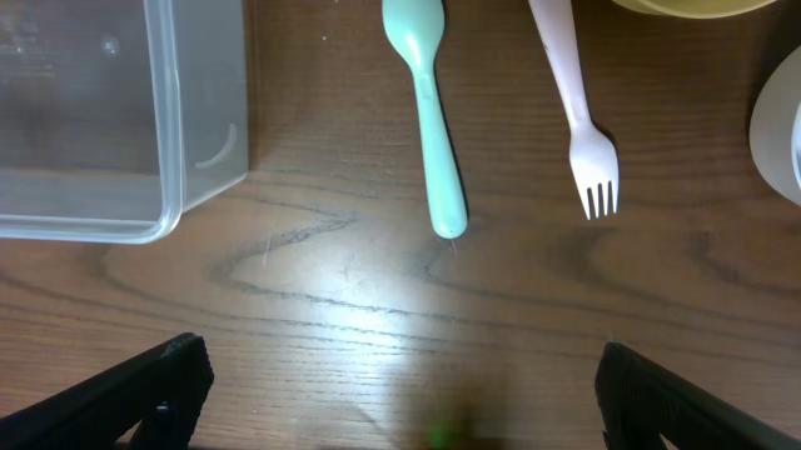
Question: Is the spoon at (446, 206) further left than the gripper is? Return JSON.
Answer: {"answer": false}

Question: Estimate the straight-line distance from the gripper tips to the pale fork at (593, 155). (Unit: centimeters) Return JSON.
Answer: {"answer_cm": 19.2}

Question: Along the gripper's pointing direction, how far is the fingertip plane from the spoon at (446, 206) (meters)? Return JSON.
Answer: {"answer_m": 0.161}

